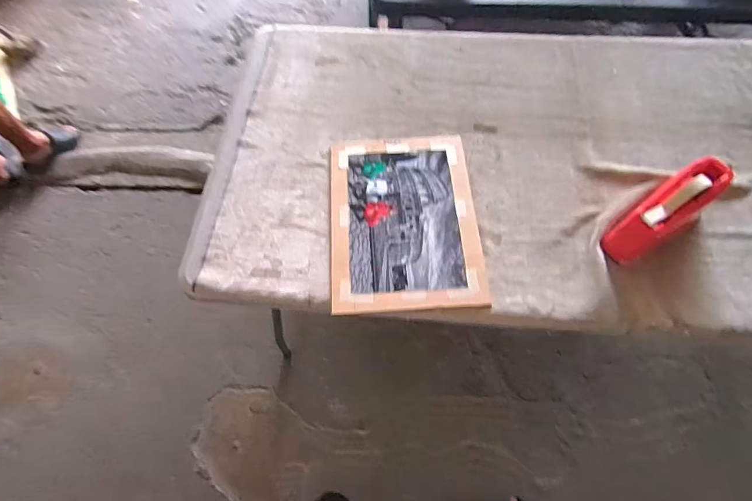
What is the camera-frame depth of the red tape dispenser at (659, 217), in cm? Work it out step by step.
Opposite edges: (605, 257), (727, 164)
Actual size across the view ≈ 26.3 cm
Size in the image = √((727 - 605)² + (257 - 164)²) = 153 px
Focal length ≈ 420 px
Depth = focal length × actual size / size in the image = 420 × 26.3 / 153 = 72.2 cm
